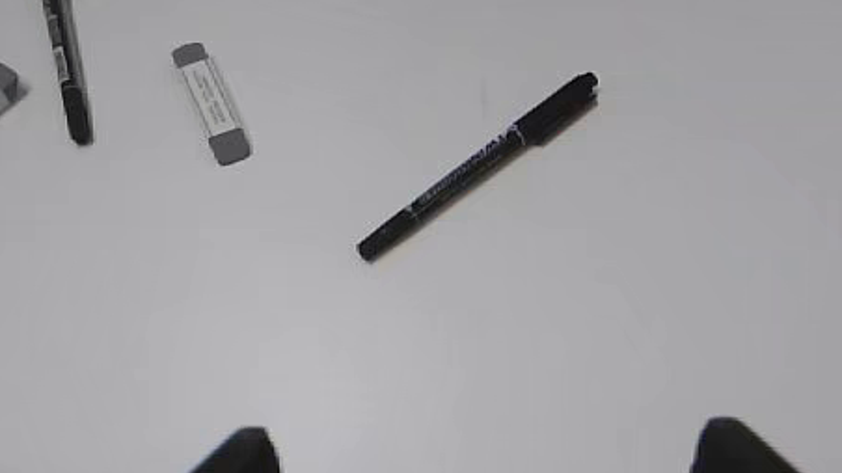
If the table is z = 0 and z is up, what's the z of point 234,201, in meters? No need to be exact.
0.00m
